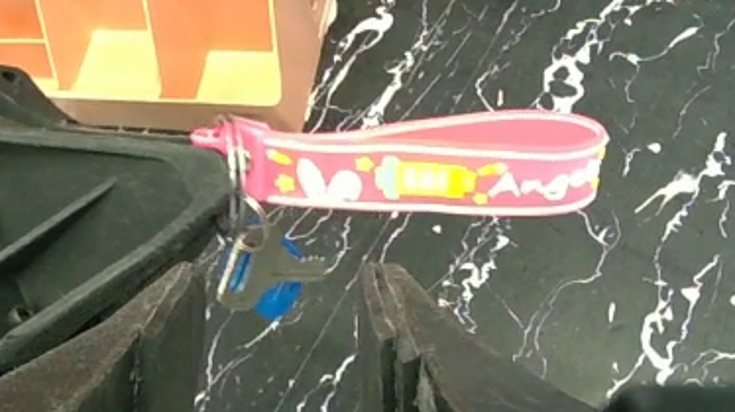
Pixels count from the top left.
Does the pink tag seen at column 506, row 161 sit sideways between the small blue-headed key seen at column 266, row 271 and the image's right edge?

yes

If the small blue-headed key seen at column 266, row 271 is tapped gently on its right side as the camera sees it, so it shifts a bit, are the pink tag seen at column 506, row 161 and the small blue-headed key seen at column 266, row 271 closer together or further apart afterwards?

further apart

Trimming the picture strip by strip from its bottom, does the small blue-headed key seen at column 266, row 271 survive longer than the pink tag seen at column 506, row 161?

no

